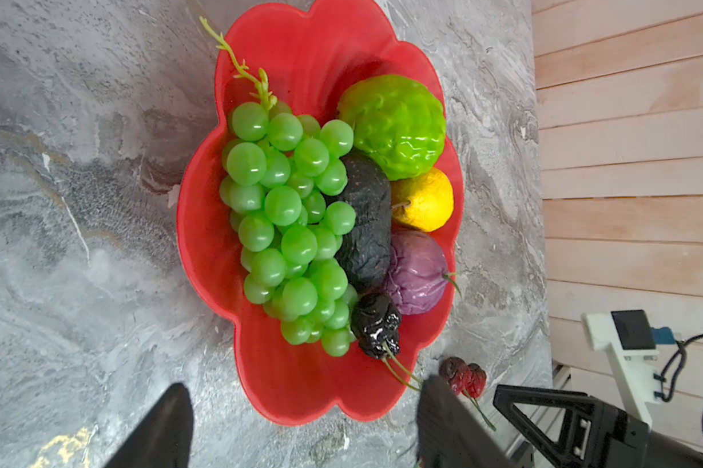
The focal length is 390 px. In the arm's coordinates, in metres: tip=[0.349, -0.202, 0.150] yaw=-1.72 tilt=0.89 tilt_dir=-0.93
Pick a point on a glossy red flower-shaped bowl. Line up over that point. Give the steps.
Glossy red flower-shaped bowl: pixel (321, 49)
Going straight down, the gripper lands at: (122, 315)
Error right in the picture ≈ 0.108 m
Error up in the picture ≈ 0.151 m
Picture right, in the arm's axes = (cos(yaw), sin(yaw)) = (cos(-1.72), sin(-1.72)) = (-0.149, -0.989)
Picture up, in the arm's axes = (-sin(yaw), cos(yaw)) = (0.989, -0.149)
Move = error right × picture right + error up × picture up = 0.108 × (-0.149, -0.989) + 0.151 × (0.989, -0.149) = (0.133, -0.129) m
New position = tip + move = (0.349, -0.202) + (0.133, -0.129) = (0.482, -0.331) m
Length of the move = √(0.133² + (-0.129)²) = 0.185 m
Already lined up (within 0.02 m)? 0.185 ≥ 0.02, so no
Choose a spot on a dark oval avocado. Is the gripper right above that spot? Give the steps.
Dark oval avocado: pixel (363, 256)
Going straight down, the gripper lands at: (122, 315)
Error right in the picture ≈ 0.129 m
Error up in the picture ≈ 0.022 m
Picture right, in the arm's axes = (cos(yaw), sin(yaw)) = (cos(-1.72), sin(-1.72)) = (-0.149, -0.989)
Picture up, in the arm's axes = (-sin(yaw), cos(yaw)) = (0.989, -0.149)
Move = error right × picture right + error up × picture up = 0.129 × (-0.149, -0.989) + 0.022 × (0.989, -0.149) = (0.003, -0.131) m
New position = tip + move = (0.349, -0.202) + (0.003, -0.131) = (0.352, -0.333) m
Length of the move = √(0.003² + (-0.131)²) = 0.131 m
Lined up (within 0.02 m)? 0.131 ≥ 0.02, so no
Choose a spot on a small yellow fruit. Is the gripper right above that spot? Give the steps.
Small yellow fruit: pixel (420, 194)
Going straight down, the gripper lands at: (122, 315)
Error right in the picture ≈ 0.183 m
Error up in the picture ≈ 0.062 m
Picture right, in the arm's axes = (cos(yaw), sin(yaw)) = (cos(-1.72), sin(-1.72)) = (-0.149, -0.989)
Picture up, in the arm's axes = (-sin(yaw), cos(yaw)) = (0.989, -0.149)
Move = error right × picture right + error up × picture up = 0.183 × (-0.149, -0.989) + 0.062 × (0.989, -0.149) = (0.034, -0.190) m
New position = tip + move = (0.349, -0.202) + (0.034, -0.190) = (0.383, -0.392) m
Length of the move = √(0.034² + (-0.190)²) = 0.193 m
Lined up (within 0.02 m)? 0.193 ≥ 0.02, so no
